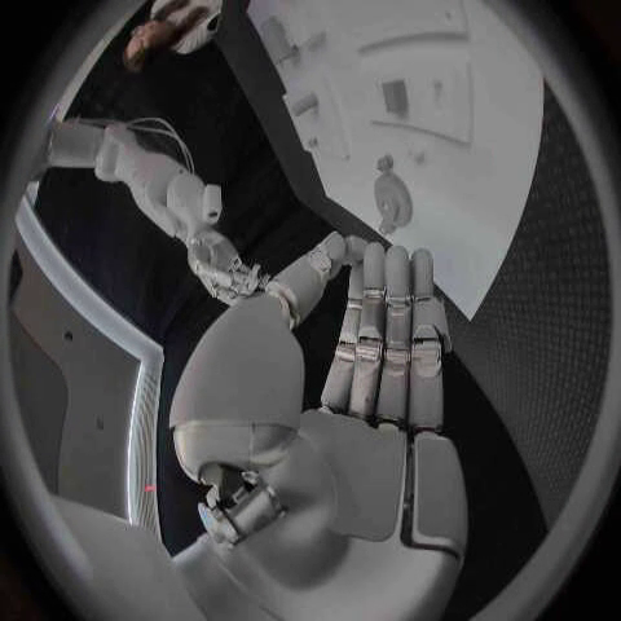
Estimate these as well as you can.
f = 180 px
**Estimate depth: point 453,293.**
approximately 18.2 cm

**What is the distance between the camera and point 330,186?**
approximately 35.0 cm

**the depth at point 334,202?**
approximately 39.4 cm

**Estimate the camera's range to point 333,176.**
approximately 30.8 cm

